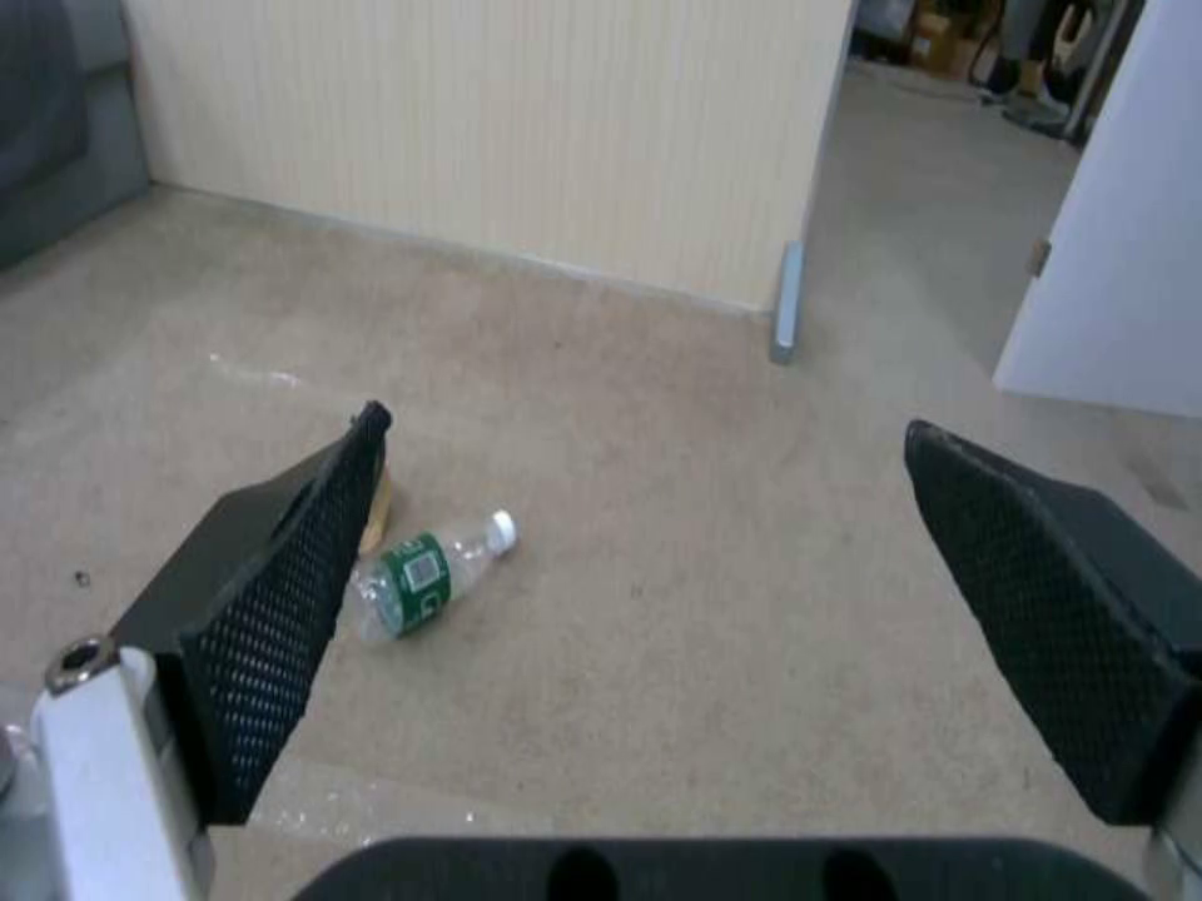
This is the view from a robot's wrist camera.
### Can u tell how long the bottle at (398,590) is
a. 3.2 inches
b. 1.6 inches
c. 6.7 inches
c

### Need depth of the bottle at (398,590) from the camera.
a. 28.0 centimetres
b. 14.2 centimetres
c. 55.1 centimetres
c

